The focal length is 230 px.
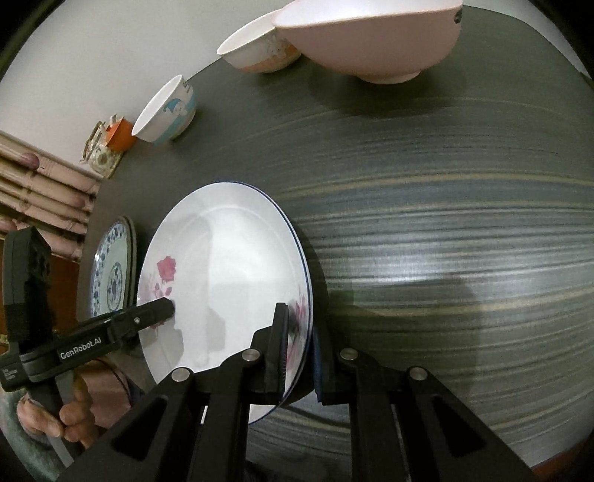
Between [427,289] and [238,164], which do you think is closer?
[427,289]

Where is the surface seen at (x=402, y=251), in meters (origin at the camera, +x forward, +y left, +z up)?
(0.113, -0.056, 0.001)

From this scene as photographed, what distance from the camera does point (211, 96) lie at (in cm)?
26.1

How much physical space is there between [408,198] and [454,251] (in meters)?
0.04

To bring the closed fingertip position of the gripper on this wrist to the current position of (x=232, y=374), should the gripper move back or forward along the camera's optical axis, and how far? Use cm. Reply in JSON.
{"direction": "back", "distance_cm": 6.3}

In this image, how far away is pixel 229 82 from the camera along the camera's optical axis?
0.25 m

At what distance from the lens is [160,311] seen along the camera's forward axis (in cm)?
16.0

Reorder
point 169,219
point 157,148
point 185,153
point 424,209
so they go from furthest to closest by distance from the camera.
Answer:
point 157,148, point 185,153, point 169,219, point 424,209

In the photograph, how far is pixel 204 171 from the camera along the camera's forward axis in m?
0.21

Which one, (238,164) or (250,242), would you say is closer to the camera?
(250,242)

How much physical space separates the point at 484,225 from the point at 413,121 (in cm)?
8.4

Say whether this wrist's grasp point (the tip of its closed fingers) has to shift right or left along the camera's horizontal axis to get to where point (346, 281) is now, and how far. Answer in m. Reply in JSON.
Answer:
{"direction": "right", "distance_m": 0.026}

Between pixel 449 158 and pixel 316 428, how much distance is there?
182 mm

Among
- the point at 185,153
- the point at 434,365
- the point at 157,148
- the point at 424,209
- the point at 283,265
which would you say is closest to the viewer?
the point at 434,365

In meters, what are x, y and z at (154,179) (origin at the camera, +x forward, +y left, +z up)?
(0.263, 0.199, 0.103)

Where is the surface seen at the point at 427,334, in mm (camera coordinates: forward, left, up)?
(97, -65, -41)

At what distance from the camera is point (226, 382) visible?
2.43 inches

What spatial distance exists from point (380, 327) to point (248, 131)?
19.6 cm

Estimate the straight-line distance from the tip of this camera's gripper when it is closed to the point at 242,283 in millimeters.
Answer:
45

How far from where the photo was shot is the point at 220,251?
16.0cm

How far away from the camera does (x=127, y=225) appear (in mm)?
214

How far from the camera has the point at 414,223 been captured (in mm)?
112

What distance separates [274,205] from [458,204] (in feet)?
0.35

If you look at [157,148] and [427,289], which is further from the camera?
[157,148]

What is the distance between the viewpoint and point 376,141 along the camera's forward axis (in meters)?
0.13

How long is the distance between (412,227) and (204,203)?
0.14 meters

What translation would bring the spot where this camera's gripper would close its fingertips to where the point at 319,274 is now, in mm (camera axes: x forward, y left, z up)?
(1, -11, 24)
